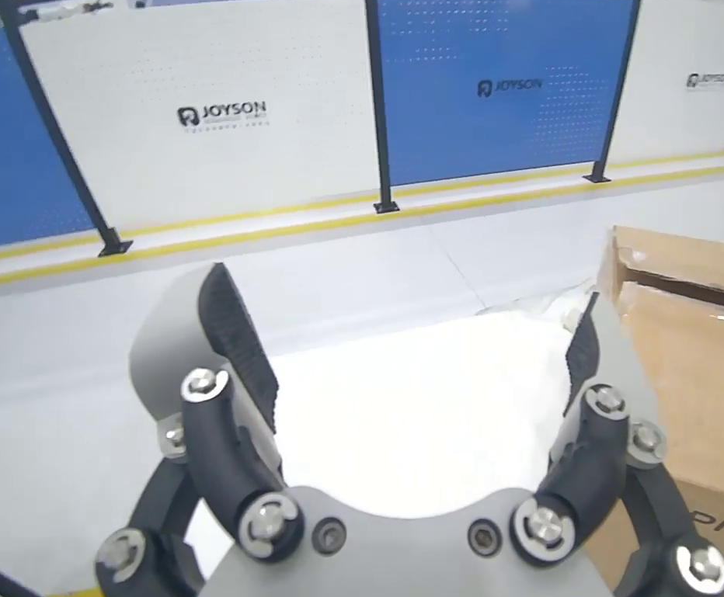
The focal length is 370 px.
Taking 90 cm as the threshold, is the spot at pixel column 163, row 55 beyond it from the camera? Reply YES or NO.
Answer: YES
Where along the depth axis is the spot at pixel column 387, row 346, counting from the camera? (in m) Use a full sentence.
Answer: The z-distance from the camera to the spot at pixel column 387, row 346 is 0.446 m.
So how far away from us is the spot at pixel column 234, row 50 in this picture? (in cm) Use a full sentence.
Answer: Relative to the camera, the spot at pixel column 234, row 50 sits at a depth of 159.5 cm.
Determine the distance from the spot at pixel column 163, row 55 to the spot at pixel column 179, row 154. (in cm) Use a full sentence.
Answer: Measured point to point, the spot at pixel column 163, row 55 and the spot at pixel column 179, row 154 are 43.0 cm apart.
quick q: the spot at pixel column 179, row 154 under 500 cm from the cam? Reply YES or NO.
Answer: YES
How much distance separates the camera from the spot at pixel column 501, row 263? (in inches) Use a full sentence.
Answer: The distance between the lens and the spot at pixel column 501, row 263 is 63.9 in.
